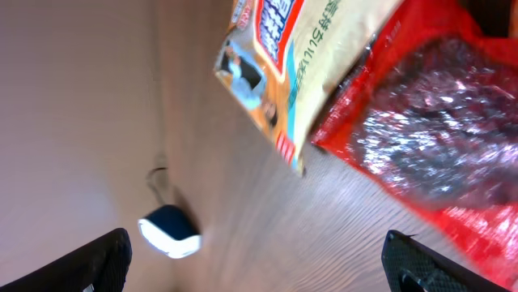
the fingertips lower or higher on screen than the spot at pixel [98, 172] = lower
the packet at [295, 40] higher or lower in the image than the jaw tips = higher
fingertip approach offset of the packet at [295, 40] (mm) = 94
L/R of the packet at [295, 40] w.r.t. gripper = right
